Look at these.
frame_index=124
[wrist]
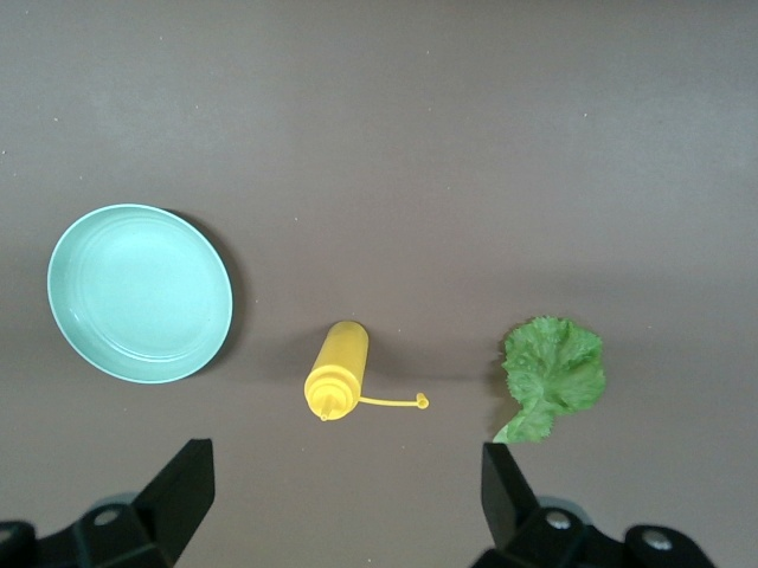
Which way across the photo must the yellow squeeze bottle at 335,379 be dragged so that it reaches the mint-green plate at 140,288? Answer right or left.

left

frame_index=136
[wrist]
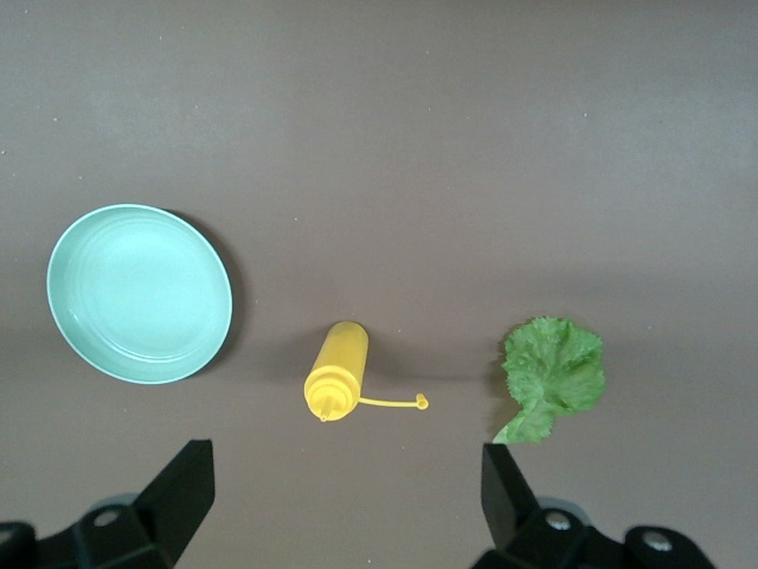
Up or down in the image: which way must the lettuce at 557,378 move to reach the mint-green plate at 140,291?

up

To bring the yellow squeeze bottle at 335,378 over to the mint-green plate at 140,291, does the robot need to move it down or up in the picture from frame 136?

up

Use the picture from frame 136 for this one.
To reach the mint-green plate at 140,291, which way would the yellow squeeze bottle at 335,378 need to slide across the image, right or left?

left

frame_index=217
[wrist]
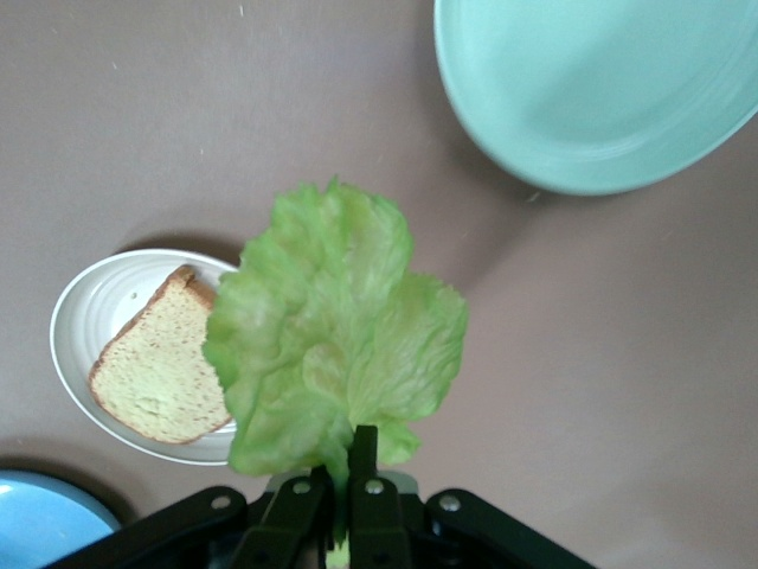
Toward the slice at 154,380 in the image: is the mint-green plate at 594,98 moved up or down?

down

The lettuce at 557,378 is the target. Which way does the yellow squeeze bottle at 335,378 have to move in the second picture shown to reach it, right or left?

right

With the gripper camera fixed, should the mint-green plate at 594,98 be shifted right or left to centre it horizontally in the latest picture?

left

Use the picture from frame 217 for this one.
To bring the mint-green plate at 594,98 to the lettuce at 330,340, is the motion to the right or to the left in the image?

left

